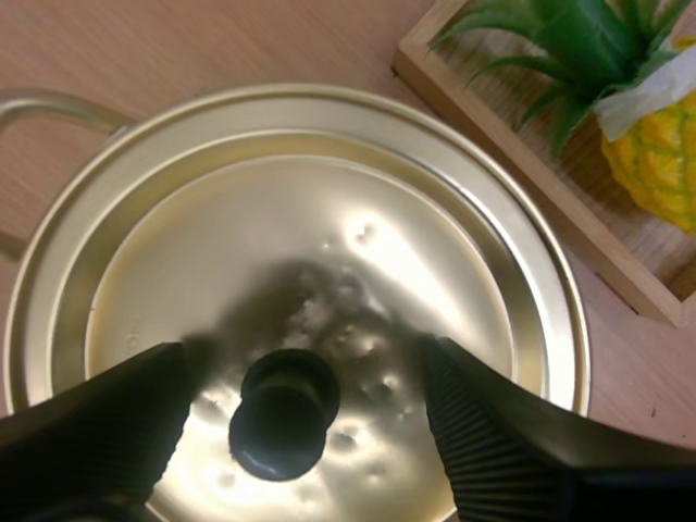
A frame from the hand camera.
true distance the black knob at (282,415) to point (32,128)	18.4 cm
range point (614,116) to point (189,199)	13.8 cm
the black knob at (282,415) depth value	9.2 cm
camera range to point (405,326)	12.3 cm
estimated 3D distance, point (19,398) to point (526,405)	13.7 cm
